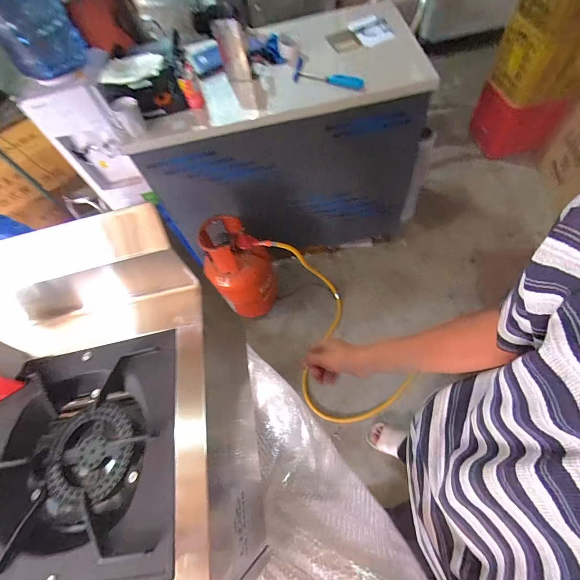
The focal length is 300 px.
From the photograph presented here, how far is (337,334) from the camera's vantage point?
5.424ft

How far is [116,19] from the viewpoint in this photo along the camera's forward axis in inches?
55.44

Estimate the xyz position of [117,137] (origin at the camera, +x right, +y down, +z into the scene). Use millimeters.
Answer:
(-768, -674, 1348)

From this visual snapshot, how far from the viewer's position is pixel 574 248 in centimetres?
25.0

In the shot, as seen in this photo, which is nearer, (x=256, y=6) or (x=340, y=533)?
(x=340, y=533)

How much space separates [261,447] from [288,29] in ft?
5.01

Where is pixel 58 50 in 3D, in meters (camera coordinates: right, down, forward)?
(-0.810, -0.835, 1.062)

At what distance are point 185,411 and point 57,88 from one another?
4.696ft

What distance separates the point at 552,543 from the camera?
25.3cm

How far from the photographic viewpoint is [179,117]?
115.0 cm

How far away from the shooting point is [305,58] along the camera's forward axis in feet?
3.88

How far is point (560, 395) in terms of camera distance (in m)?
0.23

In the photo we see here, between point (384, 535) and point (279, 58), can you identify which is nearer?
point (384, 535)

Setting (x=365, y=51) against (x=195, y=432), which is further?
(x=365, y=51)

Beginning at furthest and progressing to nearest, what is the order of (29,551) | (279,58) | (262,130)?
1. (279,58)
2. (262,130)
3. (29,551)

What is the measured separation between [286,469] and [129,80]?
1.38m

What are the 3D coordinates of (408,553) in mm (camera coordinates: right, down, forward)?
(206, 462, 524)

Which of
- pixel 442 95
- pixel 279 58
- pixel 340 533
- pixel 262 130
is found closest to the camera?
pixel 340 533

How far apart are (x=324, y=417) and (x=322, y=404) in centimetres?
5.7

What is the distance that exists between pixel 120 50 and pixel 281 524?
1.67 meters

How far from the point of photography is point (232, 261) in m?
1.30

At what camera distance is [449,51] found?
2080 mm

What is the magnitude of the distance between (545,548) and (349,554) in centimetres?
30.8
